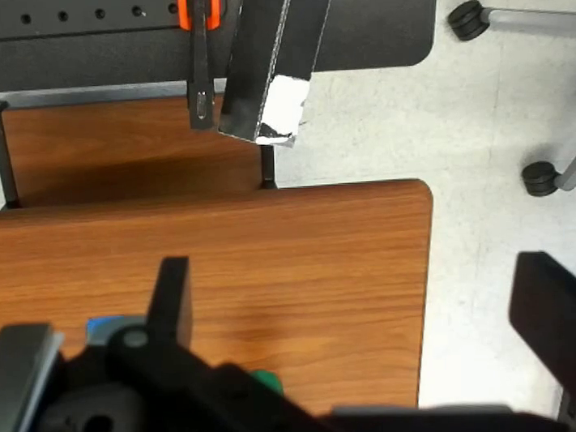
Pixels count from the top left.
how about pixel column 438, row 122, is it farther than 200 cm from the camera nope
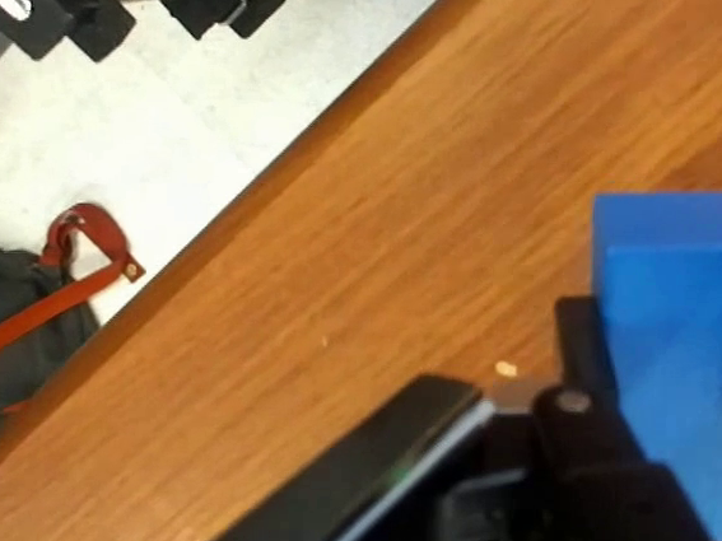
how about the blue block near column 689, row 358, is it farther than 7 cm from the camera yep
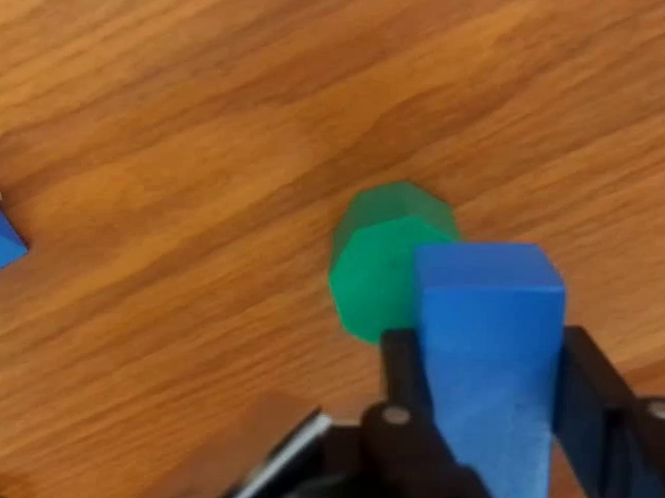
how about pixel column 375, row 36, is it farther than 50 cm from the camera nope
